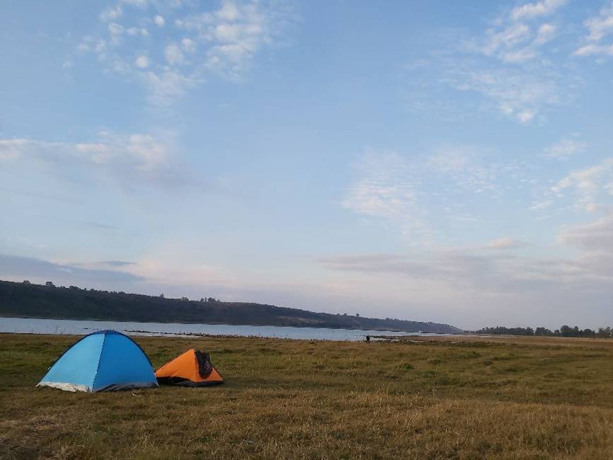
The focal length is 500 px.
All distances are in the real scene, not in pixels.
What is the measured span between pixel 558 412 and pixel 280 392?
7.64 metres

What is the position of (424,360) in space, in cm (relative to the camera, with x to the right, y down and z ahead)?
(660, 733, 2791)

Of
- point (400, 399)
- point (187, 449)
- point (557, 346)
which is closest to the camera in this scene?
point (187, 449)

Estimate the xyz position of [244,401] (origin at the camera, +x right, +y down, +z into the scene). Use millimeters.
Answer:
(-1664, 4626, 13387)

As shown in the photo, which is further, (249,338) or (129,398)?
(249,338)

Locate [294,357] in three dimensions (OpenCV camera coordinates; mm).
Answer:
(-625, 6934, 26916)

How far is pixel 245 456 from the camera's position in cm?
807

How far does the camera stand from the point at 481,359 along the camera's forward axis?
1160 inches

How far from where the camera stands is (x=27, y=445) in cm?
839

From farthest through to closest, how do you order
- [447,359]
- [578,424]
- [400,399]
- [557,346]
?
[557,346]
[447,359]
[400,399]
[578,424]

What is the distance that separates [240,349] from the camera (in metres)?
30.8

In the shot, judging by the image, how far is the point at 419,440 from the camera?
370 inches

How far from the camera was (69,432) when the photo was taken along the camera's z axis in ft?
30.4

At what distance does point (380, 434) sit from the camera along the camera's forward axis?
387 inches

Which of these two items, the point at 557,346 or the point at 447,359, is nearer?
the point at 447,359

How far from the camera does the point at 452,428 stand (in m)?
10.3

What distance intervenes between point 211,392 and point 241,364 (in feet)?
28.1

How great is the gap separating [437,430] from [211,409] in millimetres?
5395

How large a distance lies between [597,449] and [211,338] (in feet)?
157

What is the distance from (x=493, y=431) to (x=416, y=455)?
2.64 m

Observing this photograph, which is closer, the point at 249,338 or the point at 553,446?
the point at 553,446

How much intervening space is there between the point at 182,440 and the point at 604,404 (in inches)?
583

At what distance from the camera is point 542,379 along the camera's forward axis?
2275cm
